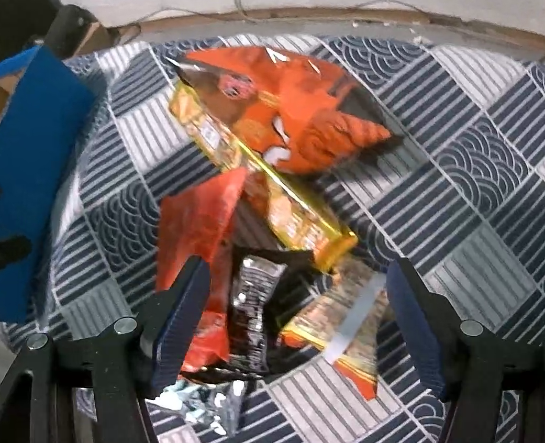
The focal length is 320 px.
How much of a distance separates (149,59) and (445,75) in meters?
0.31

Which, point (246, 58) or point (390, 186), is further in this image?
point (390, 186)

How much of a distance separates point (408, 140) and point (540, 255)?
0.16m

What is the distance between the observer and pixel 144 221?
0.28 metres

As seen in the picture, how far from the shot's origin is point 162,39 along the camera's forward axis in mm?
885

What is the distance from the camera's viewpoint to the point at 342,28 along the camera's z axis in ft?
2.37

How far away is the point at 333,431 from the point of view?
0.20 metres

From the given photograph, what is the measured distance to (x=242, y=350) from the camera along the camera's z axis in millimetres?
208

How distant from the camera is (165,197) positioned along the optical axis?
0.910 ft

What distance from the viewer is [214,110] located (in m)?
0.21

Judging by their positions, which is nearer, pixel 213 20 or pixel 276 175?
pixel 276 175

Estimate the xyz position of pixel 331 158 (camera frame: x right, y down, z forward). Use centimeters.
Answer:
(3.5, -3.8, 19.0)

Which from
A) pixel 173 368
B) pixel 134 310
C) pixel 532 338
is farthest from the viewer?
pixel 134 310

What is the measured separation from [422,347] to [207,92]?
0.646 feet

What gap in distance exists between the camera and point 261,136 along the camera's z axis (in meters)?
0.21

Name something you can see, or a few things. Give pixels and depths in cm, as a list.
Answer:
- box [23,157]: 27.2 cm
- black packet [254,309]: 21.2 cm

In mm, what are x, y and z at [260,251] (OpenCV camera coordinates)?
(-9, 23, 245)

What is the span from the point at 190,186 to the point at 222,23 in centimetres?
77.9
